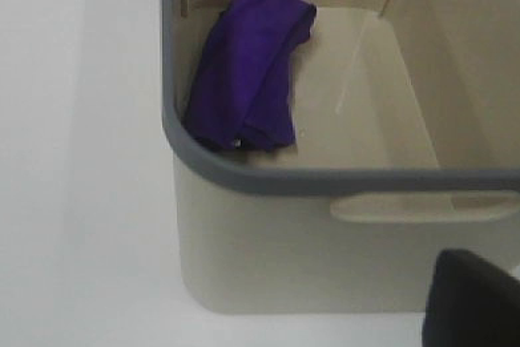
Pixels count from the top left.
Prompt: How far does the hand have to reach forward to get level with the folded purple towel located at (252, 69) (m)? Round it.
Response: 0.42 meters

Prompt: In image terms, is the folded purple towel left of the end effector?
Response: Nope

